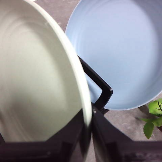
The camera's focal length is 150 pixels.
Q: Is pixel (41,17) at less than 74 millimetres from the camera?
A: No.
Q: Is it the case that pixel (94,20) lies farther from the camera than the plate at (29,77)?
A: Yes.
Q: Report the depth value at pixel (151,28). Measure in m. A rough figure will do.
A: Pixel (151,28) sits about 0.21 metres away.
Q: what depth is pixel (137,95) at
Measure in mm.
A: 225 millimetres from the camera.
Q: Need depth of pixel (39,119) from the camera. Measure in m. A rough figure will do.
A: Roughly 0.18 metres from the viewpoint.
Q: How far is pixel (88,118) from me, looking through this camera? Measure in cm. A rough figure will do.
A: Roughly 10 centimetres from the viewpoint.
